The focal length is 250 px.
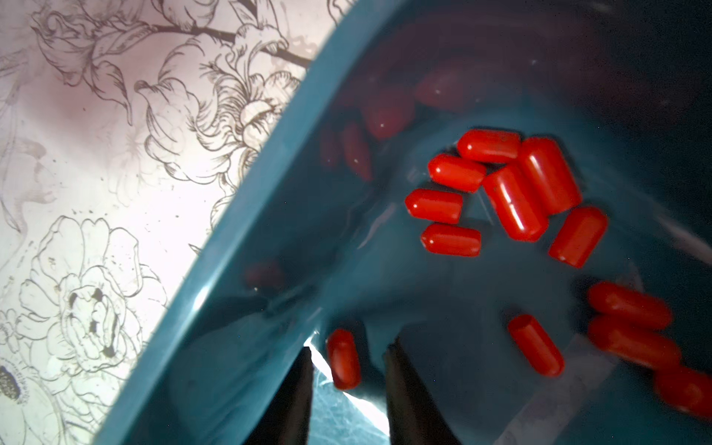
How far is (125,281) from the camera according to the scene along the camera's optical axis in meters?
0.131

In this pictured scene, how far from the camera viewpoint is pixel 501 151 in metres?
0.081

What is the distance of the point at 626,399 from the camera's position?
0.080m

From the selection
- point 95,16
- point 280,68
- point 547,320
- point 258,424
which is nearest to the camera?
point 258,424

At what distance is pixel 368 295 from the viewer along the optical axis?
9.8cm

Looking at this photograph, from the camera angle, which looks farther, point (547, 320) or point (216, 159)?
point (216, 159)

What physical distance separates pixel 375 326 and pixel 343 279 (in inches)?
0.84

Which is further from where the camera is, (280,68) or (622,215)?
(280,68)

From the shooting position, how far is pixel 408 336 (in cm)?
9.5

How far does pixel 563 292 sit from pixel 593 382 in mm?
29

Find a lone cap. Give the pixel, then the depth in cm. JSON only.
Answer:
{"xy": [344, 358], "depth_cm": 9.3}

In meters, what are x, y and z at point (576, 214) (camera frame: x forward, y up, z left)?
(0.079, 0.001, -0.071)

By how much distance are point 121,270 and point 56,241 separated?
0.159 ft

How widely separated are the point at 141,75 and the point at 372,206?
0.443ft

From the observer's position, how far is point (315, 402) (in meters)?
0.104

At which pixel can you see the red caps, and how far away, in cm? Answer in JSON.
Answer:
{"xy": [513, 185], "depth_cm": 7.9}

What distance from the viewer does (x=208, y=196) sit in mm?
119

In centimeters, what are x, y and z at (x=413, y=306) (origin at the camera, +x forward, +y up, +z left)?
(9.5, -3.1, -2.4)

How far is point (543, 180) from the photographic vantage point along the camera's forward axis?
0.078 metres
